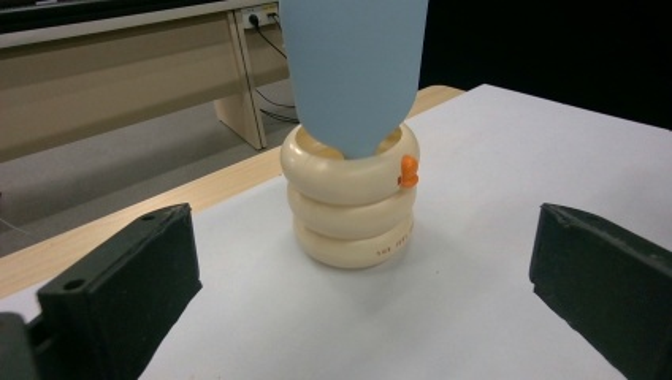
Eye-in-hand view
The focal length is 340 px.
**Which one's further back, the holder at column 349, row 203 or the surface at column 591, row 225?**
the holder at column 349, row 203

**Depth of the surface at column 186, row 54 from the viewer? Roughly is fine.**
1473 millimeters

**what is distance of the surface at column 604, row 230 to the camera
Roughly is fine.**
72 millimeters

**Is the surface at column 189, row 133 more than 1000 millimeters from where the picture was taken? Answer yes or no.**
yes

